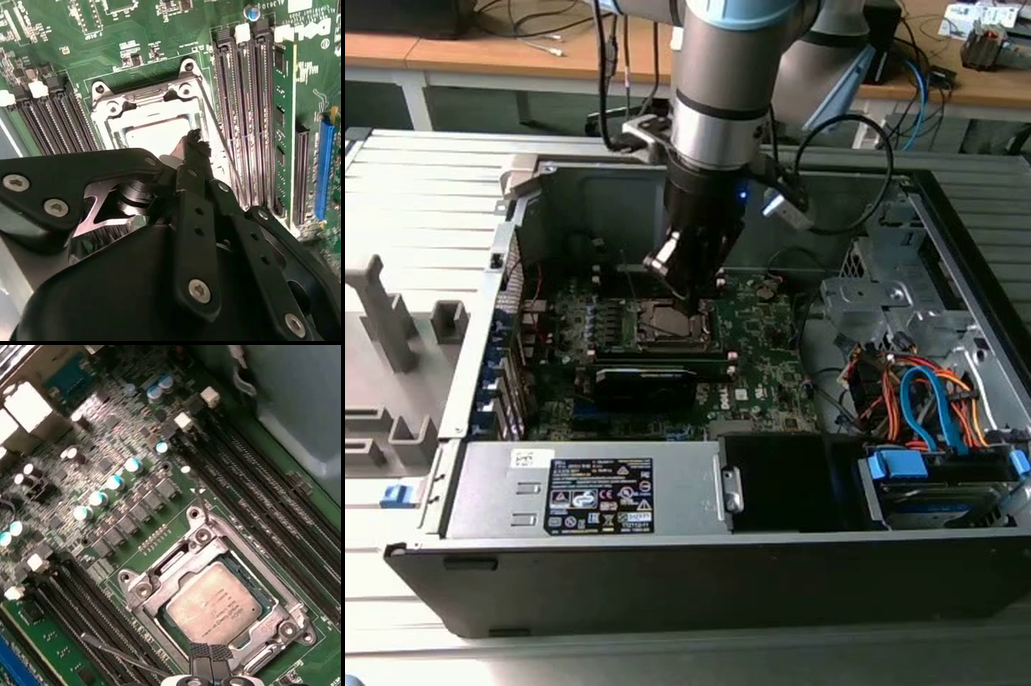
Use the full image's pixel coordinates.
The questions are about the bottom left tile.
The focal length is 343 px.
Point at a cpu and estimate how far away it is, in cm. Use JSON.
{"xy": [213, 606], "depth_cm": 19.0}
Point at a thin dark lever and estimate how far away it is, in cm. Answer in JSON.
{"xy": [122, 655], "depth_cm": 19.6}
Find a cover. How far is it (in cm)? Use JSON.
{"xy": [158, 583], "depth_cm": 19.8}
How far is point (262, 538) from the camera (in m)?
0.193
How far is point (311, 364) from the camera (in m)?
0.124
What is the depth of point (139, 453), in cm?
20.4
